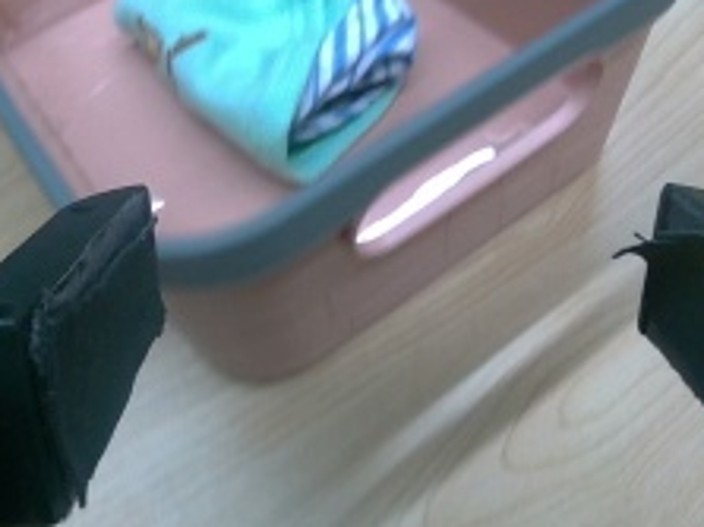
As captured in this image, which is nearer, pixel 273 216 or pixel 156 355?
pixel 273 216

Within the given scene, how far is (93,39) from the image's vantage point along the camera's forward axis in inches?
12.59

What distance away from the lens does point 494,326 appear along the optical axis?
8.80 inches

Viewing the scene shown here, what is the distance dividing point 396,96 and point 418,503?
0.514ft

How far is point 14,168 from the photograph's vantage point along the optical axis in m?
0.285

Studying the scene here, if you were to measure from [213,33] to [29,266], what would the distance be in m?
0.206

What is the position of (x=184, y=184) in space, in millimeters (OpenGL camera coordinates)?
(-65, 31, -268)

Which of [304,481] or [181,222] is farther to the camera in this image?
[181,222]

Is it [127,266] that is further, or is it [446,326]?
[446,326]

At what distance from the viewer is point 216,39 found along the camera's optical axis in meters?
0.261

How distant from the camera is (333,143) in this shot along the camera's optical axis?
0.839 feet

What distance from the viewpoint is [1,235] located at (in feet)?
0.874

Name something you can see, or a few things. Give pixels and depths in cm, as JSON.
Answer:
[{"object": "folded teal cloth", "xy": [263, 39], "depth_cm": 26.3}]

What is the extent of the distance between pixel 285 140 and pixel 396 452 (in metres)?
0.109

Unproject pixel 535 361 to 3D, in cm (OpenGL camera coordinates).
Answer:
(5.7, -3.1, -21.6)

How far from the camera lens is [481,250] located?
0.239 meters

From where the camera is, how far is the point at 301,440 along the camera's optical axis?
0.690ft

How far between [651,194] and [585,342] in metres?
0.067
